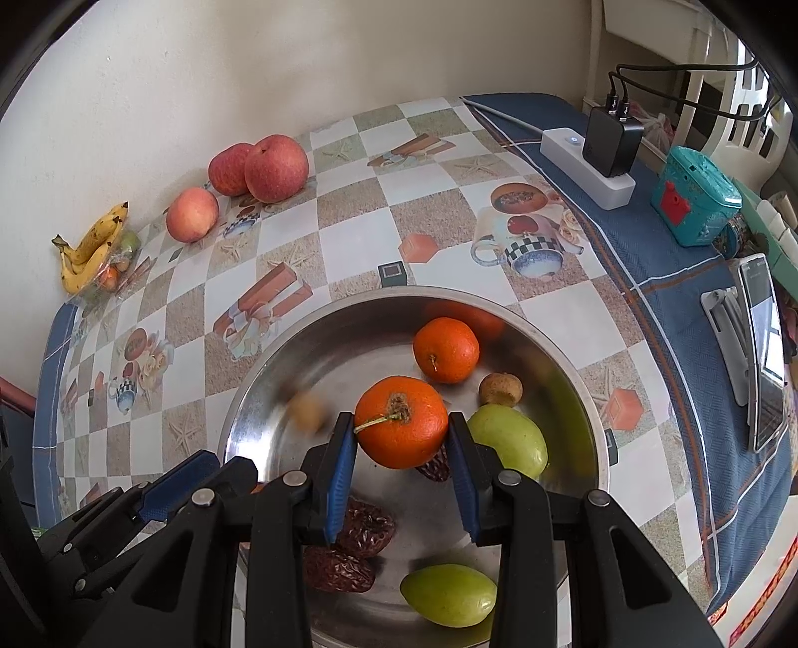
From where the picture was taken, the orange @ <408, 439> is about 4.1 inches away.
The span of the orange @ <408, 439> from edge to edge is 1.4 inches.
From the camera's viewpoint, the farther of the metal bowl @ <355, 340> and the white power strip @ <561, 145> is the white power strip.
